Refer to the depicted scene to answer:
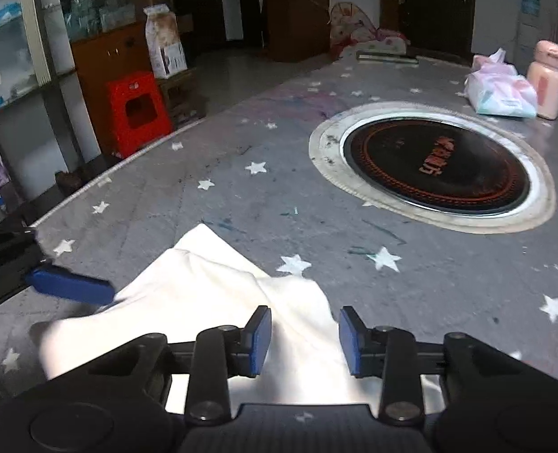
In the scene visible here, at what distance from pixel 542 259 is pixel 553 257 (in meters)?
0.016

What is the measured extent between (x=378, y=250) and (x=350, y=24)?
4190 millimetres

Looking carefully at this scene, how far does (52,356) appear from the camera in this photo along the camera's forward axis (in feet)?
0.518

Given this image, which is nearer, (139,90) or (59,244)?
(59,244)

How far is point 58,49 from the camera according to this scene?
4.482 feet

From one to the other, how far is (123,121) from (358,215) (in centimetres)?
185.1

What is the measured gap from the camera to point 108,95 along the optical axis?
181.3 cm

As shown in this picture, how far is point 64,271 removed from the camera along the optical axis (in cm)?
17.4

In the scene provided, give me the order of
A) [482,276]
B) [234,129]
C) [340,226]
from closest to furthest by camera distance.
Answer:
[482,276], [340,226], [234,129]

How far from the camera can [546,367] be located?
0.152 m

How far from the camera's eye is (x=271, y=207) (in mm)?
308

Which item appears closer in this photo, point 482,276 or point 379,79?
point 482,276

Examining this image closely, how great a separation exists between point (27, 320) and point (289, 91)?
546mm

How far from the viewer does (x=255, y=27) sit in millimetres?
4086

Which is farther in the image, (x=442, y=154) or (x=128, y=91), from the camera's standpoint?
(x=128, y=91)

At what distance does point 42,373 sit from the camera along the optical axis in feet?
0.605

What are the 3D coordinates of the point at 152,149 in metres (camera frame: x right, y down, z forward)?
(-0.181, -0.110, 0.444)

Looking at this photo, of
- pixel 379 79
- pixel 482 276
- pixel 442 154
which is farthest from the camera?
pixel 379 79

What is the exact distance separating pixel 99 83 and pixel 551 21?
4.875m

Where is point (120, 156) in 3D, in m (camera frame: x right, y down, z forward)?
(-1.012, -0.445, 1.920)

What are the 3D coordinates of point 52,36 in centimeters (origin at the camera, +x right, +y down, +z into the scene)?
(-126.7, -103.8, 128.8)

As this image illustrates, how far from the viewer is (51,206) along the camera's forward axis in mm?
1529

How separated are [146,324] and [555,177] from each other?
0.474 metres
